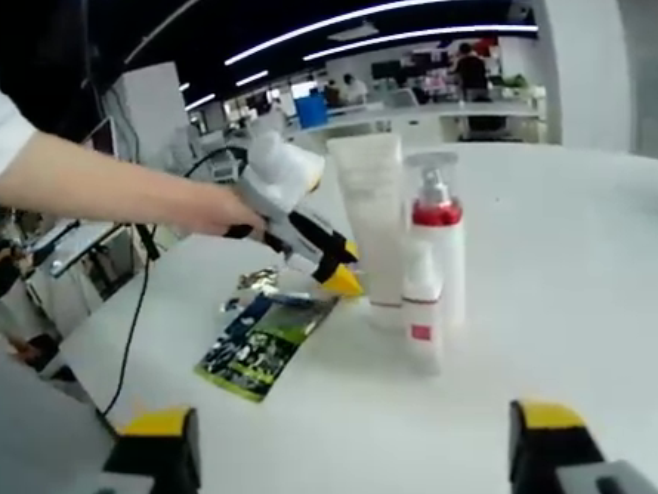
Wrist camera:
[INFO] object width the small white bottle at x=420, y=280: 28mm
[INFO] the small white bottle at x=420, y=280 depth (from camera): 206mm
